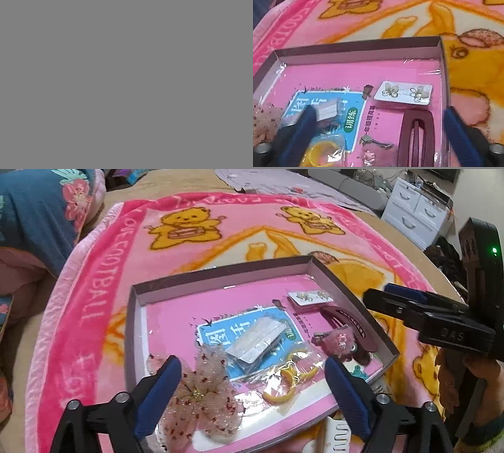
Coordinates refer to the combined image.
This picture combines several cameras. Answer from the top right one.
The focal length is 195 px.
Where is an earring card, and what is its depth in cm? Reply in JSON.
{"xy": [403, 93], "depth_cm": 22.5}
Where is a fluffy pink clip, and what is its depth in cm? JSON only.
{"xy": [374, 159], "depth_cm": 15.6}
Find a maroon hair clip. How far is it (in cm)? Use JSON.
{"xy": [415, 161], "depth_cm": 15.1}
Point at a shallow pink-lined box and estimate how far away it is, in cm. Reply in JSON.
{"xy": [356, 47], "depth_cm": 29.1}
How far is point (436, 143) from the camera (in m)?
0.180
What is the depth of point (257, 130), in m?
0.207
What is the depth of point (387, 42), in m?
0.275
